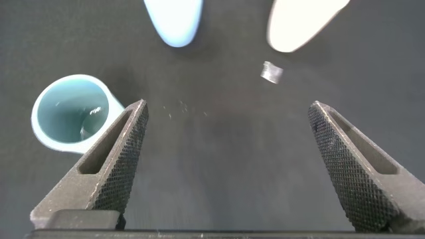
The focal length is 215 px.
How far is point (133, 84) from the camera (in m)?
0.32
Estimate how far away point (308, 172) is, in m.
0.29
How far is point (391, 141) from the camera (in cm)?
31.0
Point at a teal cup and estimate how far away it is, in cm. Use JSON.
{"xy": [66, 114], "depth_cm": 23.9}
